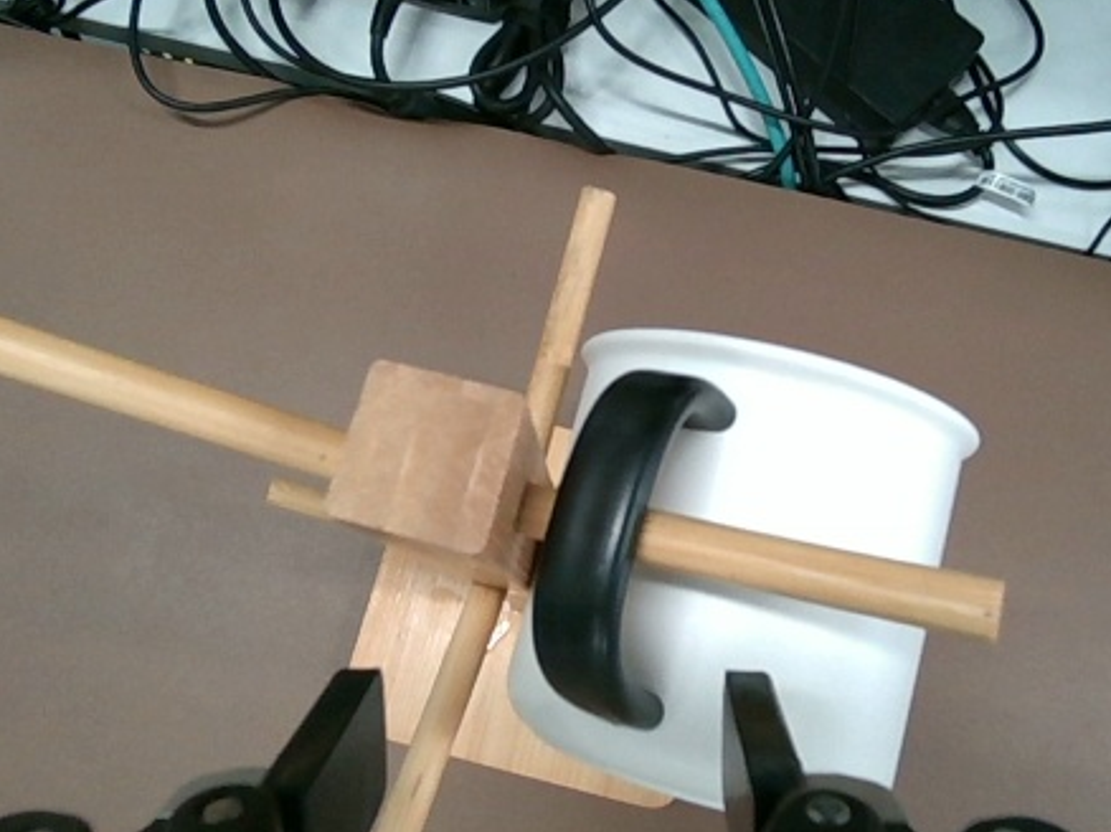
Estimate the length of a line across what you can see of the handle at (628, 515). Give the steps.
Real size ≈ 6.1 cm
Endpoints: (583, 709), (663, 370)
Size in the image = √((663 - 583)² + (709 - 370)²) = 348 px
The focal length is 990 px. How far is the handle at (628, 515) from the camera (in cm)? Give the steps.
Depth = focal length · real size / size in the image = 990 · 6.1 / 348 = 17.4 cm
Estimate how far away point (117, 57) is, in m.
0.536
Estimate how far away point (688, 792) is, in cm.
18.7
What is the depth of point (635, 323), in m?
0.514
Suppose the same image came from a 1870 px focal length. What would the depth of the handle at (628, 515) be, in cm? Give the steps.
Depth = focal length · real size / size in the image = 1870 · 6.1 / 348 = 32.8 cm
